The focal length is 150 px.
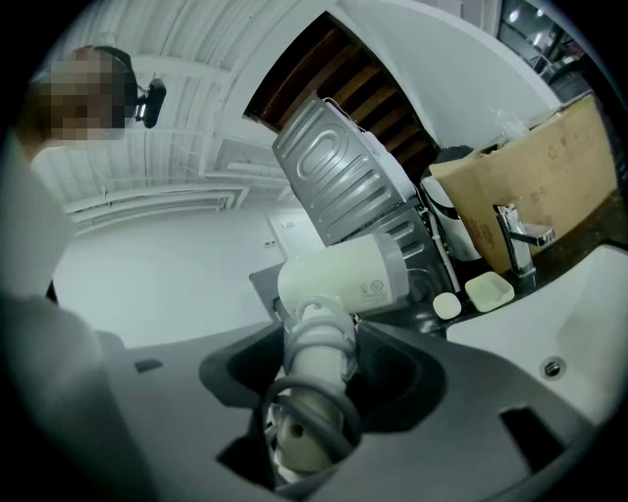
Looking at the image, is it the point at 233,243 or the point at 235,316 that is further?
the point at 233,243

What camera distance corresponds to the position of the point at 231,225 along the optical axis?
6.654 feet

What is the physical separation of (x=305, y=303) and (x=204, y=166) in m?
1.935

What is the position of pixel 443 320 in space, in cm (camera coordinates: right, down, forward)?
(27.7, 15.8, 25.7)

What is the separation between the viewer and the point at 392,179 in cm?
56.6

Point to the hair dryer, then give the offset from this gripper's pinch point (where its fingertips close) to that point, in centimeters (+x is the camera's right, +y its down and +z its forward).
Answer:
(343,279), offset (2.5, -3.0, 0.4)

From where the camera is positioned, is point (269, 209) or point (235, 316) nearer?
point (235, 316)

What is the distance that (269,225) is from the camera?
2509 mm

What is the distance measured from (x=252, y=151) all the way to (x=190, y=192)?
3.204 feet

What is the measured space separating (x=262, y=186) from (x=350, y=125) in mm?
2123

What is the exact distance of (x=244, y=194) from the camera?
2.003 m

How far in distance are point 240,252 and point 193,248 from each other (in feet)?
2.084

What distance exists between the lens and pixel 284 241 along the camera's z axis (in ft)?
8.446

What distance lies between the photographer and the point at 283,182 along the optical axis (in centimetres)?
250.2

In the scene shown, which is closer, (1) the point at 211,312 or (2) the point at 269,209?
(1) the point at 211,312

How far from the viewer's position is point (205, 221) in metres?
1.772

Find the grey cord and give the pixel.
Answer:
(309, 423)

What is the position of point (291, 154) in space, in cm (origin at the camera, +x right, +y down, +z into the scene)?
(-17.4, -59.6, 81.6)

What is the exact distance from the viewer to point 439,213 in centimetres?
103.7
